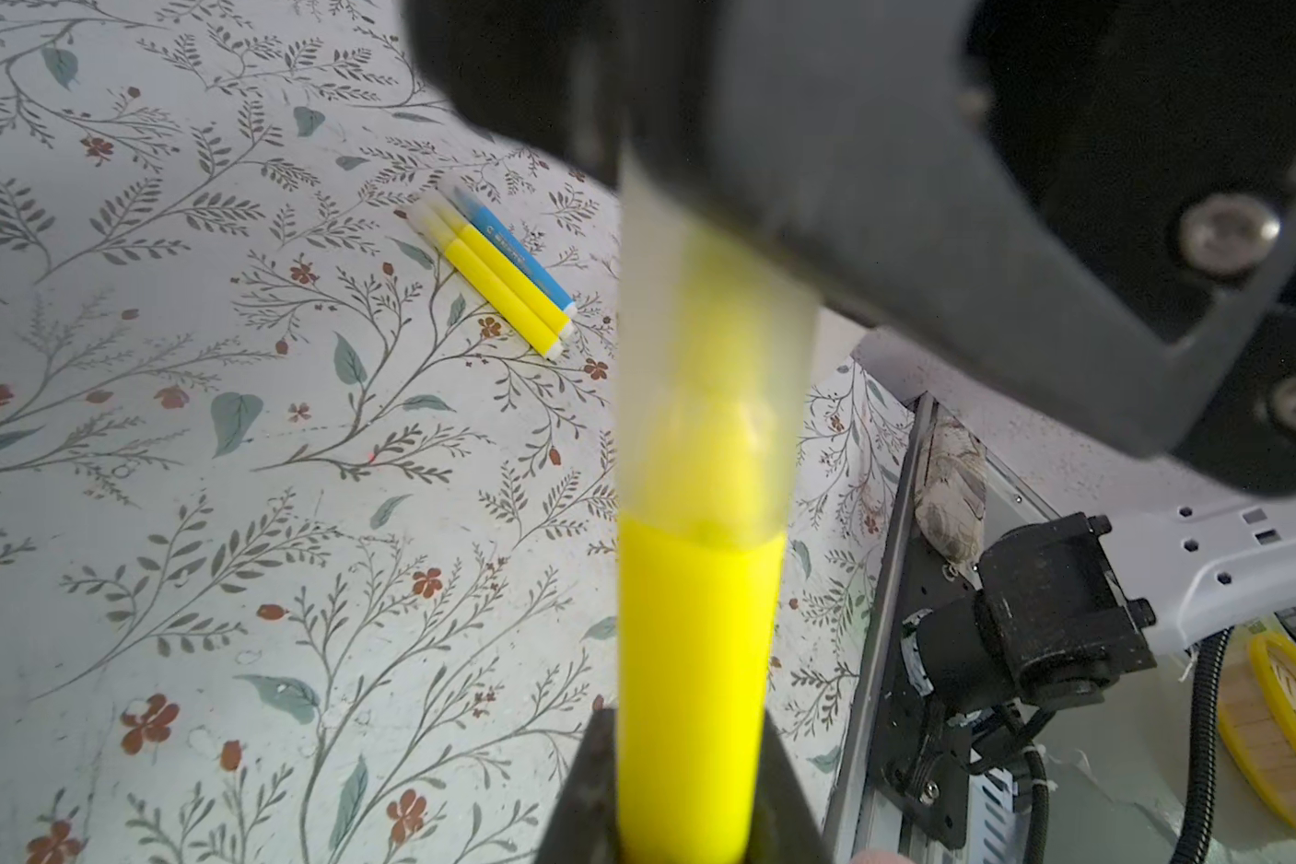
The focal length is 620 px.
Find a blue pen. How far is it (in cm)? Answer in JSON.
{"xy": [463, 199], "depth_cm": 43.3}
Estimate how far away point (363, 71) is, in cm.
45.6
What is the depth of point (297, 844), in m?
0.218
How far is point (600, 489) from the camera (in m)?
0.366
